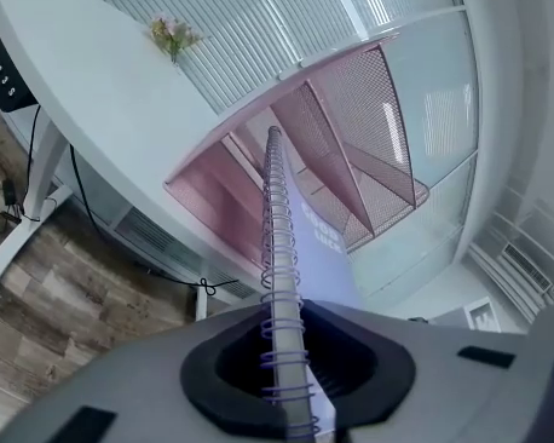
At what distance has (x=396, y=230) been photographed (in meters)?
1.25

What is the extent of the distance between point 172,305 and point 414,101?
1672mm

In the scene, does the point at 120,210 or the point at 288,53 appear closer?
the point at 288,53

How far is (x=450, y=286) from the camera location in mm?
2026

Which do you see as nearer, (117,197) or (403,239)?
(117,197)

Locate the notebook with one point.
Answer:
[280, 235]

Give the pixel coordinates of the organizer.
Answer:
(347, 125)

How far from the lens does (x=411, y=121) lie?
2.454ft

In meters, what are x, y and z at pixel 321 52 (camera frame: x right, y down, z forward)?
(0.159, -0.632, 0.513)

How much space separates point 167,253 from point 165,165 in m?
0.97

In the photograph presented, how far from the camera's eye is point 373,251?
4.363 ft

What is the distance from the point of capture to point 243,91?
0.56m

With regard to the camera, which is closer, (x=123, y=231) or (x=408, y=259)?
(x=123, y=231)

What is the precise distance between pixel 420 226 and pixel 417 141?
2.679 feet

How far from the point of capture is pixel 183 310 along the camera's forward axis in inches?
36.65

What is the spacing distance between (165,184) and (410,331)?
0.669ft

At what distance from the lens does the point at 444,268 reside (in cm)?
212.6

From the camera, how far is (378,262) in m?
1.45

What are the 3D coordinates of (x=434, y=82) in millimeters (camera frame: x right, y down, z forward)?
(846, -735, 621)
